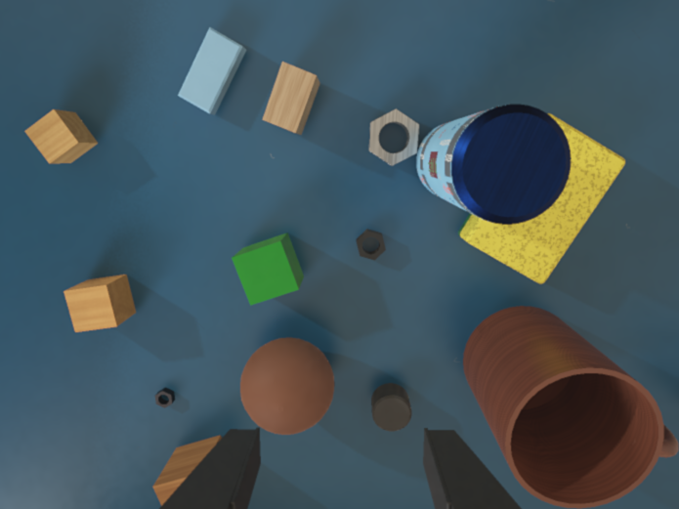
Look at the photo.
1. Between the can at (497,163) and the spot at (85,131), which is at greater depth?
spot at (85,131)
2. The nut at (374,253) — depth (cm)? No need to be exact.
35
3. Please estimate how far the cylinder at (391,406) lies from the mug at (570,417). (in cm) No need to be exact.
13
